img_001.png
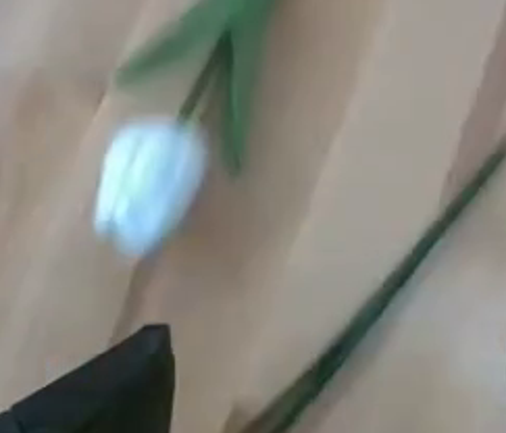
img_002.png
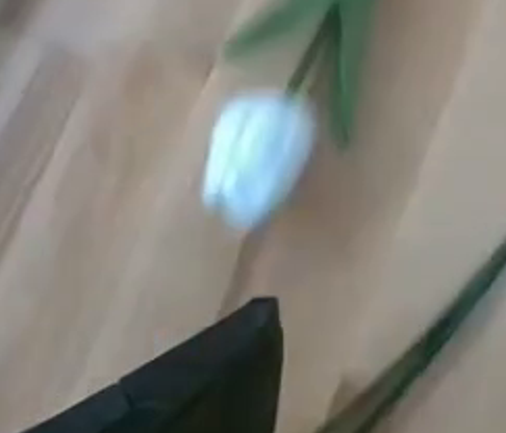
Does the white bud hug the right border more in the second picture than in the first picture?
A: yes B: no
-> A
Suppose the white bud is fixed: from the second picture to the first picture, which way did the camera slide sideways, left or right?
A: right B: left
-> A
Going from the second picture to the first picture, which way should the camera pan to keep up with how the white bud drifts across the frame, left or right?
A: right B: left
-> B
